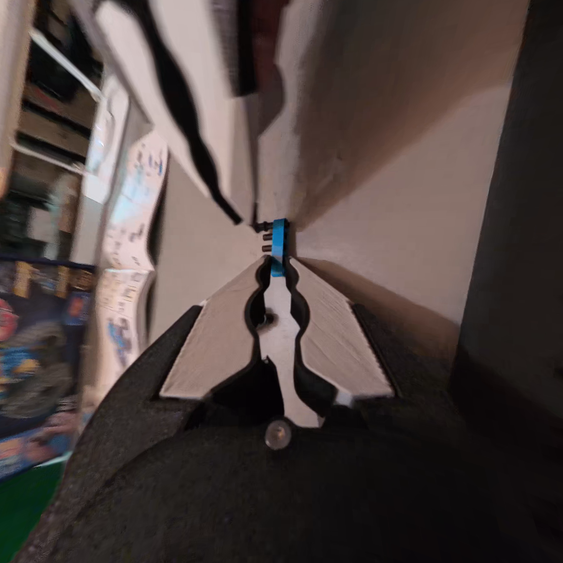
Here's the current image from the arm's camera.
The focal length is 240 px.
depth reading for point (377, 335) (centimetres) = 8.2
depth reading for point (134, 401) (centimetres) = 6.1
depth reading for point (554, 176) (centimetres) = 7.4
depth reading for point (318, 156) (centimetres) = 15.1
depth reading for point (510, 454) (centimetres) = 7.3
depth reading for point (397, 407) (centimetres) = 6.1
depth reading for point (470, 230) (centimetres) = 10.0
point (470, 230) → point (510, 454) length (centimetres) = 8.0
